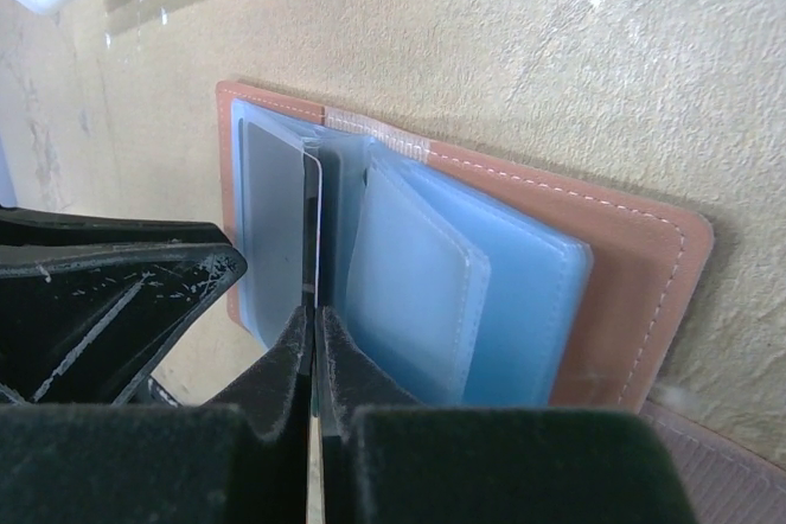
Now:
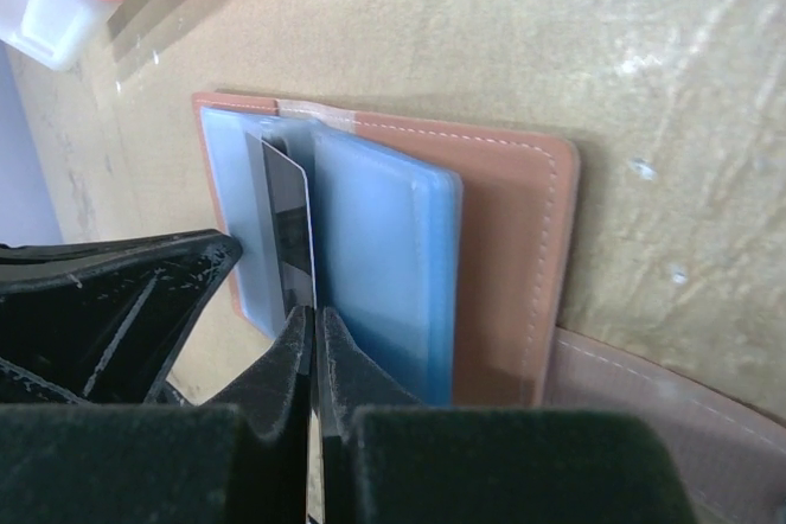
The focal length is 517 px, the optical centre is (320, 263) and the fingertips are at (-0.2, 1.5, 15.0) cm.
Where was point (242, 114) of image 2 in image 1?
[280, 116]
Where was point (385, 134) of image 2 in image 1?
[468, 171]
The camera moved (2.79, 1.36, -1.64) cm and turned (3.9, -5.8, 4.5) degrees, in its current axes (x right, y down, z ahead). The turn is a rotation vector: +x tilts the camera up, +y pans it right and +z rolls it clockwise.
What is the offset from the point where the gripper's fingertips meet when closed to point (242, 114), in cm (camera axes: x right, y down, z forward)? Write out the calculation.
Same point in image 1: (280, 116)
Lens distortion: small
Without the rotation = (280, 116) rotated by (-3.9, 5.8, -4.5) degrees = (323, 155)
Shift in x = 323 - 242 = 81 px
Pixels from centre = 323 - 320 = 3 px
Depth = (focal length · move right - pixels from centre · move ahead) / shift = (517 · 2.79 - 3 · (-1.64)) / 81 = (1442.43 - (-4.92)) / 81 = 1447.35 / 81 = 17.9 cm
Right of the camera = (x - centre x) · depth / focal length = (242 - 320) · 17.9 / 517 = -2.7 cm
Down from the camera = (y - centre y) · depth / focal length = (114 - 263) · 17.9 / 517 = -5.2 cm
From the fingertips = (right, down, depth) - fingertips = (-2.7, -5.2, 17.9) - (-0.2, 1.5, 15.0) = (-2.5, -6.7, 2.9) cm
Between the fingers? no
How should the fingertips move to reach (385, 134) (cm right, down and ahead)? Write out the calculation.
Same point in image 1: (468, 171)
Lens distortion: small
Without the rotation = (468, 171) rotated by (-3.9, 5.8, -4.5) degrees = (518, 191)
Shift in x = 518 - 385 = 133 px
Pixels from centre = 518 - 320 = 198 px
Depth = (focal length · move right - pixels from centre · move ahead) / shift = (517 · 2.79 - 198 · (-1.64)) / 133 = (1442.43 - (-324.72)) / 133 = 1767.15 / 133 = 13.3 cm
Right of the camera = (x - centre x) · depth / focal length = (385 - 320) · 13.3 / 517 = 1.7 cm
Down from the camera = (y - centre y) · depth / focal length = (134 - 263) · 13.3 / 517 = -3.3 cm
From the fingertips = (right, down, depth) - fingertips = (1.7, -3.3, 13.3) - (-0.2, 1.5, 15.0) = (1.9, -4.8, -1.7) cm
Between the fingers? no
